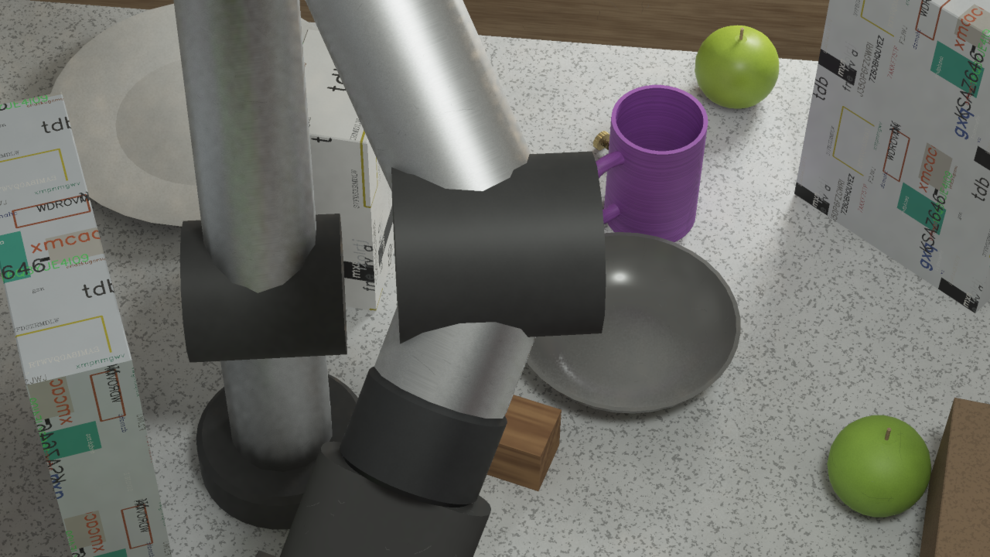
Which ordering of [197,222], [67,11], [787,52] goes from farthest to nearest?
[787,52], [67,11], [197,222]

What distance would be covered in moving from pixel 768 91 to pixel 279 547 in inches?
20.00

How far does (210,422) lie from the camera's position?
4.316 ft

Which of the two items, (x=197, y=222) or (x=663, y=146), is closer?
(x=197, y=222)

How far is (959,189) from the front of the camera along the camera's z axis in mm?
1362

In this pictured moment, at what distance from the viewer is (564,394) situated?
1.335 m

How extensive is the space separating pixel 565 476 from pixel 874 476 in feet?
0.648

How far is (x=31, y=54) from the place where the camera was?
157.6cm

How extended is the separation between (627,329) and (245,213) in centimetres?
36.9

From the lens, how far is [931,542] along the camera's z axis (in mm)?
1232

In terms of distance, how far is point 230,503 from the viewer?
1.295m

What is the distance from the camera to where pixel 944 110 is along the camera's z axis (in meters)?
1.329

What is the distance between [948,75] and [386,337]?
526 mm

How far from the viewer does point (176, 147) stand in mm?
1510

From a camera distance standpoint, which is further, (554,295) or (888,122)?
(888,122)

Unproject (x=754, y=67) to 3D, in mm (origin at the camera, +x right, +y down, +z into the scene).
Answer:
(189, -154, 1506)

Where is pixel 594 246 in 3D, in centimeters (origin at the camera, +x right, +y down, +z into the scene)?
(4.3, -1.4, 89.4)
